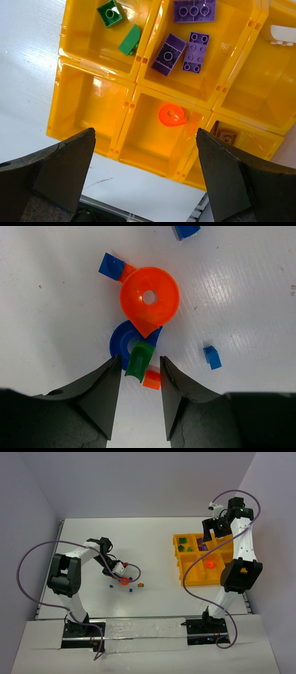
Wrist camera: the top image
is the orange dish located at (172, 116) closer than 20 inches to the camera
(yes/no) Yes
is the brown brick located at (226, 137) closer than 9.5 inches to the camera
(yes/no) No
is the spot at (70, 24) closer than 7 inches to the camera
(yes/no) No
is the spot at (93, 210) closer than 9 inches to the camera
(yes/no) No
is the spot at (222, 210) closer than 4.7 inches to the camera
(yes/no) Yes
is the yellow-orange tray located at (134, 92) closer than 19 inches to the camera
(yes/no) Yes
